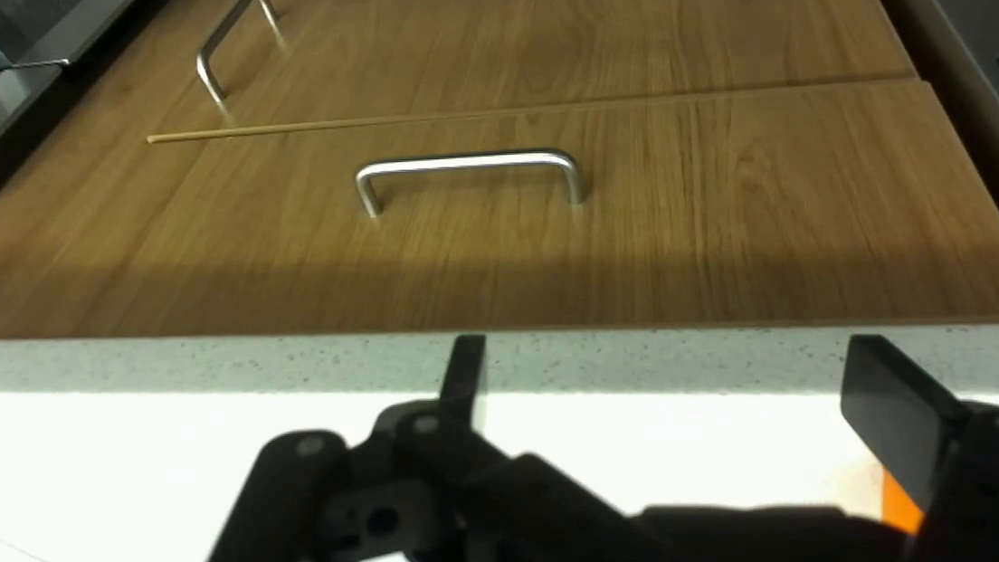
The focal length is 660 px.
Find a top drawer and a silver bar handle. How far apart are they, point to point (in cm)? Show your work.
Top drawer: pixel (433, 32), depth ≈ 45.9 cm
Silver bar handle: pixel (542, 157), depth ≈ 30.5 cm
Difference across the image ≈ 13.5 cm
Depth difference = 45.9 - 30.5 = 15.4 cm
Total distance = √(difference across the image² + depth difference²) = √(13.5² + 15.4²) = 20.5 cm
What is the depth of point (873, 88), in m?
0.339
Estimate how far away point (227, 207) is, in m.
0.366
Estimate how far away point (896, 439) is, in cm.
13.6
